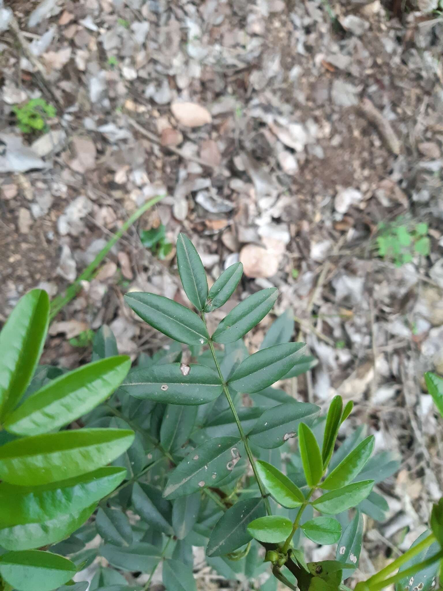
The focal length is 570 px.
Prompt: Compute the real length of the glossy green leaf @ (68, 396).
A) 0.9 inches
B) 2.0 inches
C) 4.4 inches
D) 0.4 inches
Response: B) 2.0 inches

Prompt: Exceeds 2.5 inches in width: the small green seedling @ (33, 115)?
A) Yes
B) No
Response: B) No

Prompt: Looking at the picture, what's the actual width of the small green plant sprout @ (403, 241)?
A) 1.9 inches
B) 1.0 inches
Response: A) 1.9 inches

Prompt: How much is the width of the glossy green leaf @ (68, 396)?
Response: 0.6 inches.

